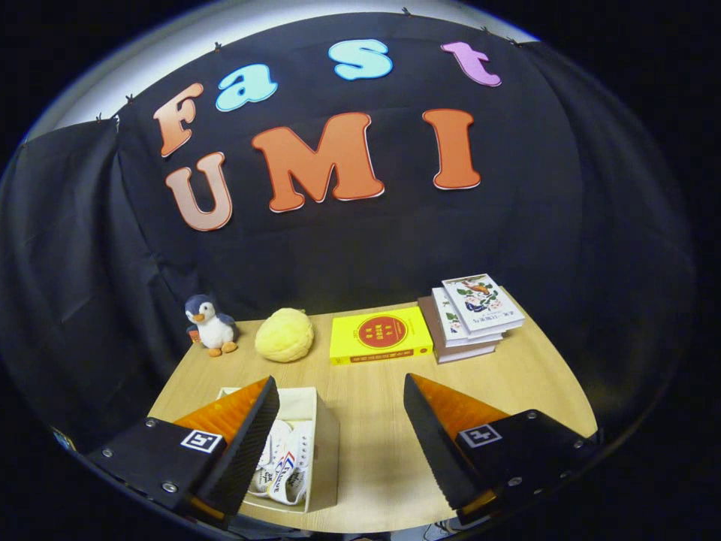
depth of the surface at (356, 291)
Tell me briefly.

From the lens, the surface at (356, 291) is about 0.855 m away.

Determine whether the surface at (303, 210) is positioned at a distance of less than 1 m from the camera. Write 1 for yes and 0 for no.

1

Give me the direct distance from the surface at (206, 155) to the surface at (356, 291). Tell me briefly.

The distance of the surface at (206, 155) from the surface at (356, 291) is about 0.786 m.

